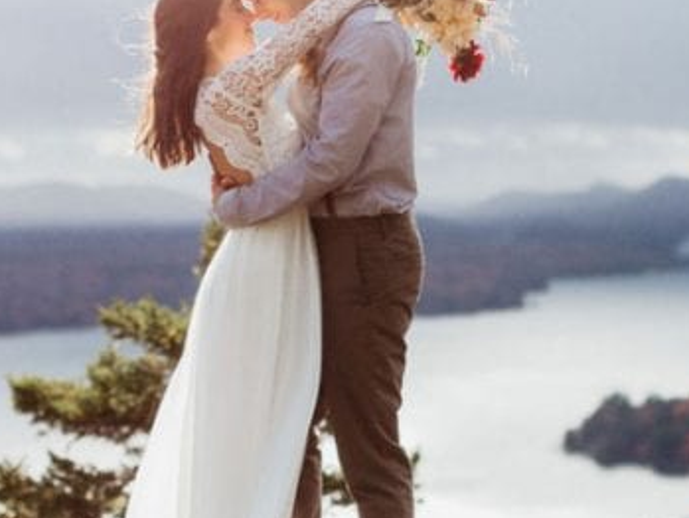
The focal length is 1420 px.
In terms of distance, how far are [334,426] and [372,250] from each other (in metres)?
0.68

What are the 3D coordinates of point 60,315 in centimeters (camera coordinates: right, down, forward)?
(-824, 163, 4091)

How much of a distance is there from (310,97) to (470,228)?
4138 centimetres

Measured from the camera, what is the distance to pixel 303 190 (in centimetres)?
489

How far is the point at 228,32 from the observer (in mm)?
5181

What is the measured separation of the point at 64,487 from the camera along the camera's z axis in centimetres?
1156

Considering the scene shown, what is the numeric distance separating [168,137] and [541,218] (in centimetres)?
4551

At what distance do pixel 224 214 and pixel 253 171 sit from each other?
20 centimetres

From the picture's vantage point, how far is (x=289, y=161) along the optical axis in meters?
4.96

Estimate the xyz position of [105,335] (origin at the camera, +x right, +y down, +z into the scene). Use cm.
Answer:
(-216, 68, 1278)

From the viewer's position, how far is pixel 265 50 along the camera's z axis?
16.2ft

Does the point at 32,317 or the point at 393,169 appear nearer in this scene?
the point at 393,169

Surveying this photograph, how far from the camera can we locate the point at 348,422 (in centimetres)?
518

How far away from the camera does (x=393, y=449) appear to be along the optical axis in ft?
17.2

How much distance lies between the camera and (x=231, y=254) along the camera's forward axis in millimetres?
5274

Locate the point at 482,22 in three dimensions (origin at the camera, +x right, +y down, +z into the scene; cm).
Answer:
(54, -93, 556)

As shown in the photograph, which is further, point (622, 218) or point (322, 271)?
point (622, 218)

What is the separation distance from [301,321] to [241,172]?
588mm

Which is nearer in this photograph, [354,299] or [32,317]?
[354,299]

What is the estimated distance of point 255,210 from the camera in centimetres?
497

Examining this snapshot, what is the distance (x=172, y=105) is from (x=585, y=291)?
42.1m
